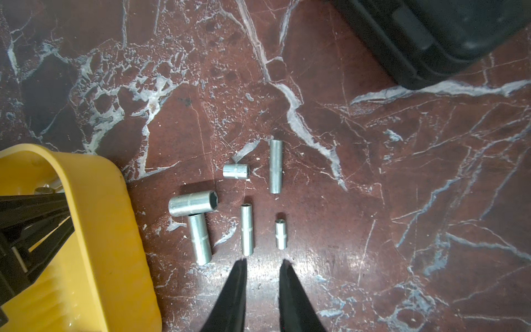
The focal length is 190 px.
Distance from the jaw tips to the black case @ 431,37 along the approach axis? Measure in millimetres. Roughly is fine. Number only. 64
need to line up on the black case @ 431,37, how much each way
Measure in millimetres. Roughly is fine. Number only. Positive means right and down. (+97, -100)
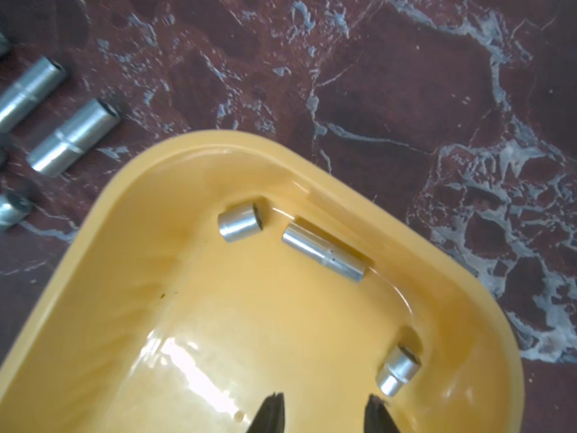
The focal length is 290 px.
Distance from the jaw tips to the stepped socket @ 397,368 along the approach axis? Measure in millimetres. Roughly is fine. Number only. 46
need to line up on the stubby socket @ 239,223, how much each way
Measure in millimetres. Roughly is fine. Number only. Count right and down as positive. (-43, -29)
